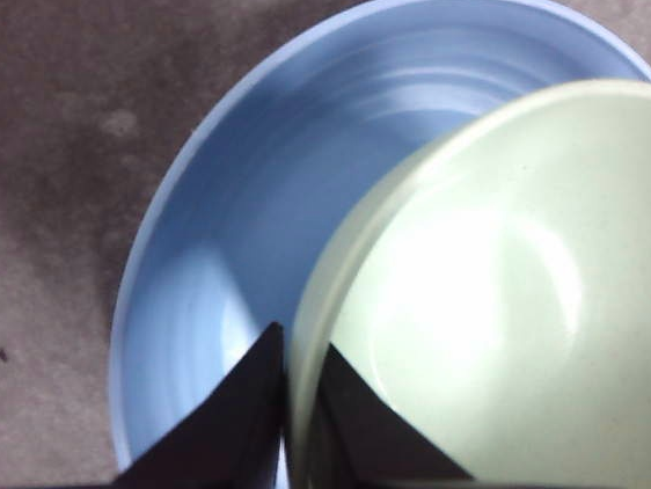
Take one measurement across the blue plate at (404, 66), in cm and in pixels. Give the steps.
Actual size ~ 14.5 cm
Edge pixels: (114, 322), (550, 2)
Size in pixels = sqrt((550 - 114)**2 + (322 - 2)**2) = 541 px
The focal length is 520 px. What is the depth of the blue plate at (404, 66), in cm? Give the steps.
Depth = focal length * actual size / size in pixels = 520 * 14.5 / 541 = 13.9 cm
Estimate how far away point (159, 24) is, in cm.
14.4
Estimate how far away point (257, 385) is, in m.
0.09
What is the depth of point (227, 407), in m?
0.09
